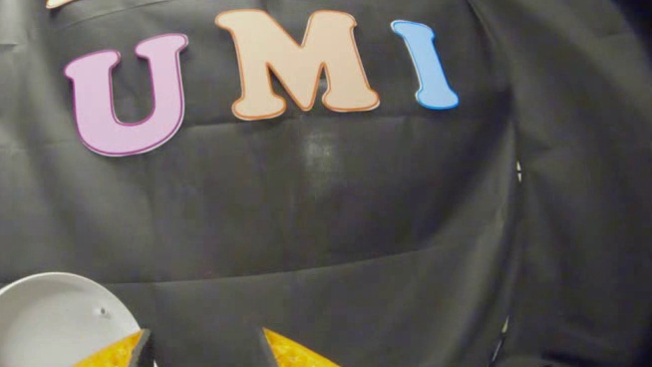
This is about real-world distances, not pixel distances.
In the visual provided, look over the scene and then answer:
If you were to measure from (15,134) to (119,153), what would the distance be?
0.289m

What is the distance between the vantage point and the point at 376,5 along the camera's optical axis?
0.753 metres

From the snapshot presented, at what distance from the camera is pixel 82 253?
520mm

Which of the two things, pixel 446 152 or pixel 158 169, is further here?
pixel 446 152

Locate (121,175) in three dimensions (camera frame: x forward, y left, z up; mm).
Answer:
(564, 407, 26)

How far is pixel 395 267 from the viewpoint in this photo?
0.736 metres

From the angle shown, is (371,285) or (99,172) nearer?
(99,172)

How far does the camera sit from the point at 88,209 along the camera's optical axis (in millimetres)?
534

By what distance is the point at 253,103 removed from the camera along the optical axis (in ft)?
2.084

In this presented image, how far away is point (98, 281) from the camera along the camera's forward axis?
1.727 ft

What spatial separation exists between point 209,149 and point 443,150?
0.555 metres

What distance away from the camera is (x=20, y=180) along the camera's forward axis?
47.8 cm

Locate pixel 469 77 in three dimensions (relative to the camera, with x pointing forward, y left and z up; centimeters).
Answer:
(83.4, -44.2, 34.3)

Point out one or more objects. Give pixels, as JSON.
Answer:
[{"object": "white toilet lid", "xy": [42, 327]}]

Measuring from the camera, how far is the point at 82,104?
1.770ft

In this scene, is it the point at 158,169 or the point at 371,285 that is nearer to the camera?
the point at 158,169

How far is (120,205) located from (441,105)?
31.54 inches

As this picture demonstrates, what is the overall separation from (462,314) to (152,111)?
37.76 inches
